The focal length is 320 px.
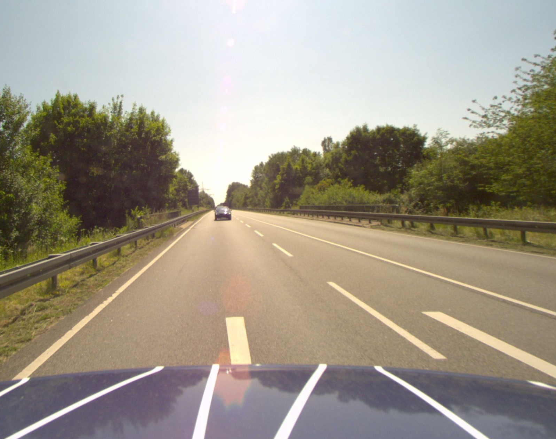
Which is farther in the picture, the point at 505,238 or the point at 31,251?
the point at 505,238

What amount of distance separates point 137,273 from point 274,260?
3814mm

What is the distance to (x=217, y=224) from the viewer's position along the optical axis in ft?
79.7

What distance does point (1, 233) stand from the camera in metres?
7.80

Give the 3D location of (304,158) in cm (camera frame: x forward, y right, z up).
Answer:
(5746, 396, 1084)

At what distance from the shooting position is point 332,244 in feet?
40.6

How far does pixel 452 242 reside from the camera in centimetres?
1276

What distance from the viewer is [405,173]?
4555cm

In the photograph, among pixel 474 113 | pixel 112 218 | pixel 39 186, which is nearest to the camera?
pixel 39 186

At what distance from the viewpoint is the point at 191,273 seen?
297 inches

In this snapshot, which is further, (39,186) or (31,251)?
(39,186)

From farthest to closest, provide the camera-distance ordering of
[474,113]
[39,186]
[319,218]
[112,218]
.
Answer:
1. [112,218]
2. [319,218]
3. [474,113]
4. [39,186]

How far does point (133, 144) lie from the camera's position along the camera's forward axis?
98.8 ft

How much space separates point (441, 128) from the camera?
20948 millimetres

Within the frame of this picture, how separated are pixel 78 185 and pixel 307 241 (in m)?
24.9

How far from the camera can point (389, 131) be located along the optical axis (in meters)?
48.1

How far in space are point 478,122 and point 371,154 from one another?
27.4 m

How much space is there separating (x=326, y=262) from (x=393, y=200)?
28.6 metres

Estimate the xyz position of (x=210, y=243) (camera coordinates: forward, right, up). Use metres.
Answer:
(13.16, -2.94, -1.04)

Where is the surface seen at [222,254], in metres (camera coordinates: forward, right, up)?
(10.20, -1.89, -1.16)

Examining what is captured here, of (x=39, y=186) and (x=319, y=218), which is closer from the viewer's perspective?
(x=39, y=186)

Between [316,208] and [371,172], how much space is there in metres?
15.4

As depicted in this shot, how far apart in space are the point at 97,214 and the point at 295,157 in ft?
146
